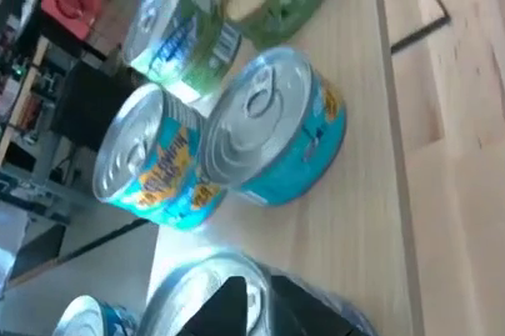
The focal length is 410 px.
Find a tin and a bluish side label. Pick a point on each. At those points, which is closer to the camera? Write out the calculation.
Tin: at (269, 18), depth ≈ 27.6 cm
Bluish side label: at (286, 179), depth ≈ 21.0 cm
Comparison: 21.0 < 27.6
Closer: bluish side label
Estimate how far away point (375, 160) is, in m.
0.193
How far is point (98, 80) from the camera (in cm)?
340.4
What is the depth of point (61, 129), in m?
3.249
